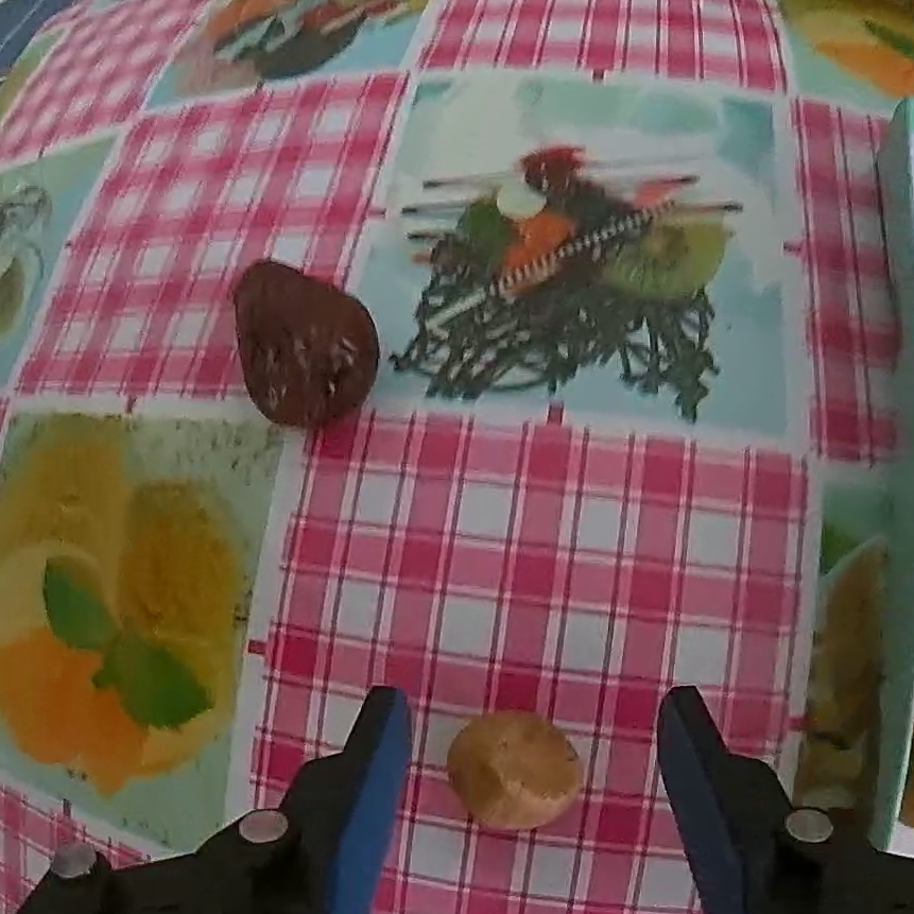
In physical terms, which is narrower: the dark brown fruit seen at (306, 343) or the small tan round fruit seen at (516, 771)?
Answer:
The small tan round fruit.
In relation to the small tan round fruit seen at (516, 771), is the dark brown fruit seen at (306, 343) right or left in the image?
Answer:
Left.
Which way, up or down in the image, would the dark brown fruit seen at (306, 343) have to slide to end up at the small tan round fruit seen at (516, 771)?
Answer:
Down.
